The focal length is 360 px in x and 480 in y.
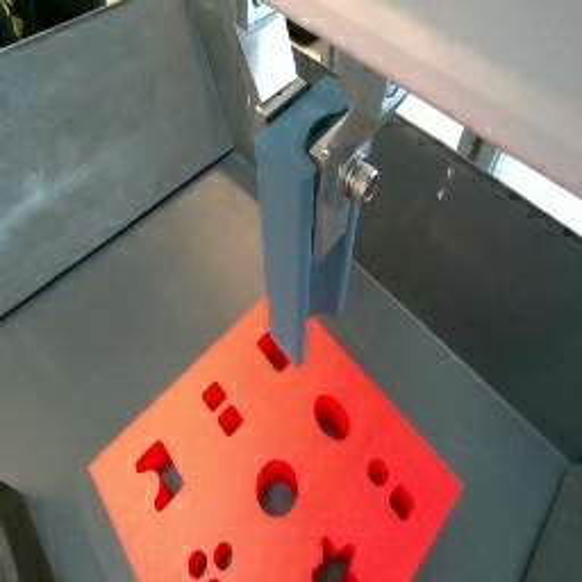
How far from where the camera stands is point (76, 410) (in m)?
0.382

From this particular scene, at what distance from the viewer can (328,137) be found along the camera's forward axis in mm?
116

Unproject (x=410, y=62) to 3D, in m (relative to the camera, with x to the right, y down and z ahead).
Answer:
(0.025, -0.034, 0.069)

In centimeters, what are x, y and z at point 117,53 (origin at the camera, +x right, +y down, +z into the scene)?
(-23.6, -25.2, 49.6)

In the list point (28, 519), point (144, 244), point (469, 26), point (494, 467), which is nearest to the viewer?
point (469, 26)

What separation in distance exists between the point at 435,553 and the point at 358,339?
178mm

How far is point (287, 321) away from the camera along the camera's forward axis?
173 mm

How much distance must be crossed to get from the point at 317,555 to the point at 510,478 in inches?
8.46

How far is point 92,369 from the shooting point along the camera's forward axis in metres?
0.404

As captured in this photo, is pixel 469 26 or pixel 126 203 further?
pixel 126 203

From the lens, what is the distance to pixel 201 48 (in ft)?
1.825

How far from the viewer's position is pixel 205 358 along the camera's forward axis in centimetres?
35.6

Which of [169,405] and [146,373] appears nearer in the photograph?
[169,405]

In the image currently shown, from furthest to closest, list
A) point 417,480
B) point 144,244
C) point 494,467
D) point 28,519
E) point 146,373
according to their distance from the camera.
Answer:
point 144,244 → point 146,373 → point 494,467 → point 28,519 → point 417,480

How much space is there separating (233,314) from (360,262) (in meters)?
0.177

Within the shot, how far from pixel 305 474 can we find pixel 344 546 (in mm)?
51

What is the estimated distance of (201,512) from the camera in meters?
0.291

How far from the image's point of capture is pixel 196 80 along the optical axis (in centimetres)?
55.4

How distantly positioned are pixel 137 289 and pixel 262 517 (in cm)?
27.7

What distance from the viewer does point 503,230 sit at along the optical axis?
1.044 feet

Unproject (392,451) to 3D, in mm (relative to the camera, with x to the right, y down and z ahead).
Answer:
(96, 107, 314)

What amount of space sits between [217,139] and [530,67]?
1.827 feet

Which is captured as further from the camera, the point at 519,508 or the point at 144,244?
the point at 144,244
